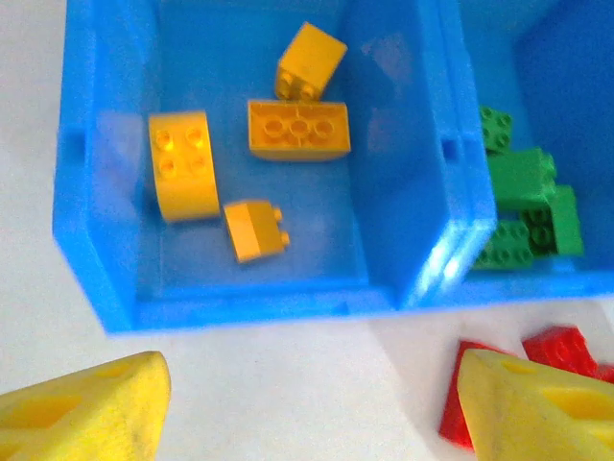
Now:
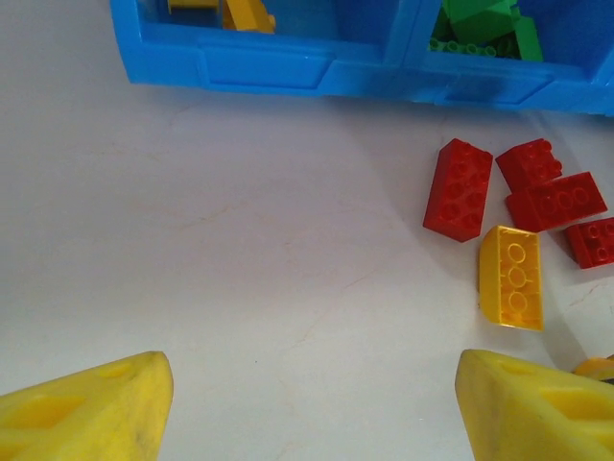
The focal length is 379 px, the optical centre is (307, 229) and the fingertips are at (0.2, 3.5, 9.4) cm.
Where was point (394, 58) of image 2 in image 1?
[413, 309]
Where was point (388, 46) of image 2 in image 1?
[405, 303]
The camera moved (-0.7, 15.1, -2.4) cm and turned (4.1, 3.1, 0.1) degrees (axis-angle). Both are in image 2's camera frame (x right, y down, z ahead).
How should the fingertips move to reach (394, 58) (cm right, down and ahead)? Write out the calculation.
Same point in image 1: (413, 309)
Lens distortion: small
With the camera's turn undone = (413, 309) rotated by (-4.1, -3.1, -0.1) degrees = (393, 336)
Disparity in y = 336 - 58 = 278 px
Pixels from centre = 336 - 229 = 107 px
Depth = (focal length × move down - pixels from centre × move ahead) / disparity = (379 × 15.1 - 107 × (-2.4)) / 278 = (5722.9 - (-256.8)) / 278 = 5979.7 / 278 = 21.5 cm
Right of the camera = (x - centre x) × depth / focal length = (394 - 307) × 21.5 / 379 = 4.9 cm
Down from the camera = (y - centre y) × depth / focal length = (58 - 229) × 21.5 / 379 = -9.7 cm
Offset = (right, down, depth) - fingertips = (4.9, -9.7, 21.5) - (0.2, 3.5, 9.4) = (4.7, -13.2, 12.1) cm
Between the fingers? no
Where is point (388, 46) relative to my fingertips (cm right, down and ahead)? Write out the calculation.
Same point in image 1: (405, 303)
Lens distortion: small
With the camera's turn undone = (405, 303) rotated by (-4.1, -3.1, -0.1) degrees = (385, 330)
Disparity in y = 330 - 46 = 284 px
Pixels from centre = 330 - 229 = 101 px
Depth = (focal length × move down - pixels from centre × move ahead) / disparity = (379 × 15.1 - 101 × (-2.4)) / 284 = (5722.9 - (-242.4)) / 284 = 5965.3 / 284 = 21.0 cm
Right of the camera ≈ 4.5 cm
Down from the camera ≈ -10.3 cm
Offset = (right, down, depth) - fingertips = (4.5, -10.3, 21.0) - (0.2, 3.5, 9.4) = (4.3, -13.8, 11.6) cm
Between the fingers? no
